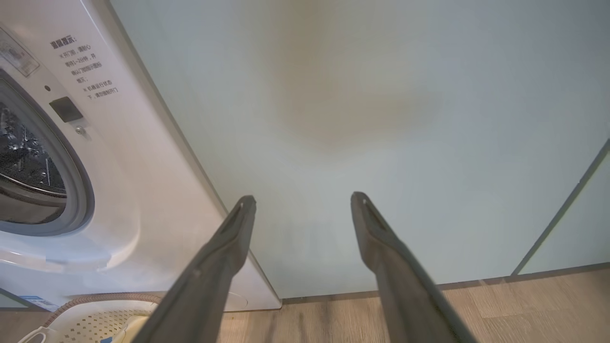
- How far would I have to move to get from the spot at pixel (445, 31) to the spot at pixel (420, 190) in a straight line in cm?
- roughly 15.6cm
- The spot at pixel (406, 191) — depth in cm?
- roughly 25.2cm
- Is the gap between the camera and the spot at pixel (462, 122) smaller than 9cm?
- no
